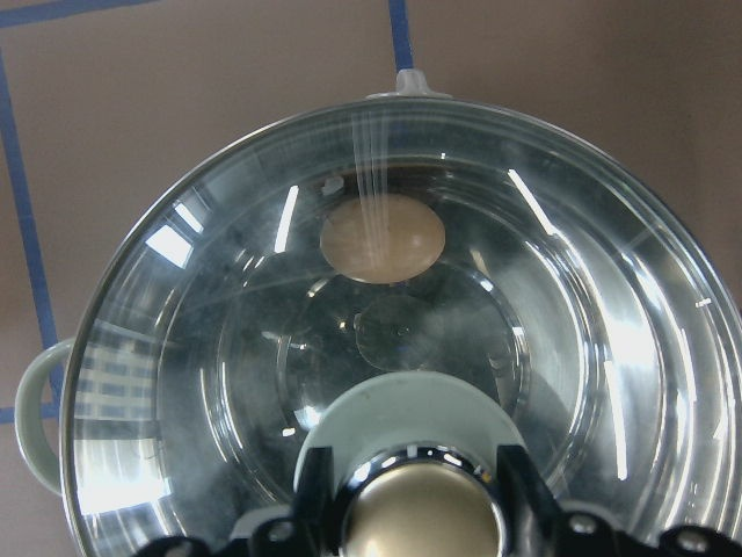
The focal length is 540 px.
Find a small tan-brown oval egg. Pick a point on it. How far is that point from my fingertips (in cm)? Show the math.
Where the fingertips would meet: pixel (414, 476), depth ~ 16.0 cm
Small tan-brown oval egg: pixel (384, 239), depth ~ 24.6 cm
Forward = object depth - fingertip depth = 24.6 - 16.0 = 8.6 cm
Right of the fingertips ~ -0.8 cm
Down from the fingertips ~ -7.6 cm
Straight-line distance = sqrt(forward**2 + right**2 + down**2) = sqrt(8.6**2 + (-0.8)**2 + (-7.6)**2) = 11.5 cm
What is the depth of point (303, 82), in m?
0.313
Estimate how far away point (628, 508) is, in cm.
21.3
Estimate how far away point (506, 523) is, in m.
0.131
